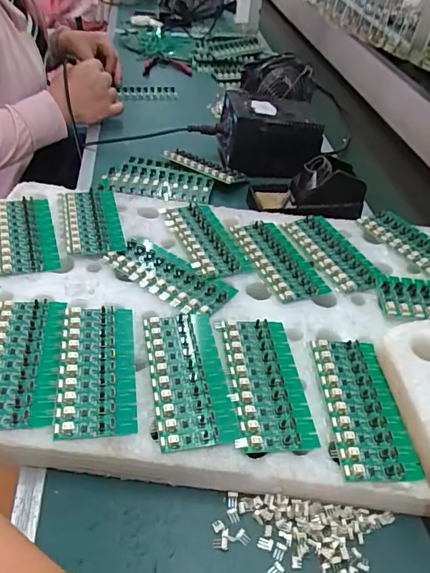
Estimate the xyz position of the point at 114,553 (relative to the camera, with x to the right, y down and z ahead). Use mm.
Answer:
(-71, 189, 307)

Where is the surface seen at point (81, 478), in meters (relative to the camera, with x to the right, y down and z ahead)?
(-0.105, 0.152, 0.347)

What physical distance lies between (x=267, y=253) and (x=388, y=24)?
1355 millimetres

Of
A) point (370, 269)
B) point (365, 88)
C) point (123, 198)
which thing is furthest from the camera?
point (365, 88)

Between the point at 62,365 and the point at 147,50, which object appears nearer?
the point at 62,365

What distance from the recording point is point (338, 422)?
364mm

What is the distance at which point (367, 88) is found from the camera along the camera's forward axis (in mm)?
1077

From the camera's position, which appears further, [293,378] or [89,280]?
[89,280]

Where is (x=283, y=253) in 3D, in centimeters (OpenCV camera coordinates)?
(8.0, -3.7, 54.2)

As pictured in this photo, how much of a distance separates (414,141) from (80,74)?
715 millimetres

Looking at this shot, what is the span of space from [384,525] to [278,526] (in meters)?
0.084

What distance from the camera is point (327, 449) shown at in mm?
348

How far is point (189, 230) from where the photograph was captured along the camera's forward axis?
21.74 inches

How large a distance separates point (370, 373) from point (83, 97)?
26.11 inches

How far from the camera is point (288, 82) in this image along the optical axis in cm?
83.0

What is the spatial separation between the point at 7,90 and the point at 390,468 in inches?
33.14

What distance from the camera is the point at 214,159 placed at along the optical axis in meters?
0.762

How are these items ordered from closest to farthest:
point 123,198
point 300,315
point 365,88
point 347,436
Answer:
point 347,436
point 300,315
point 123,198
point 365,88

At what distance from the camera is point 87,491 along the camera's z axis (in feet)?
1.117

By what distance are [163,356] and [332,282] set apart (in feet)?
0.701

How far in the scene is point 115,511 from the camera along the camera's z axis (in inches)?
13.00

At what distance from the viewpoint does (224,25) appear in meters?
1.432

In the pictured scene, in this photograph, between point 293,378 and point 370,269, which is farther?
point 370,269
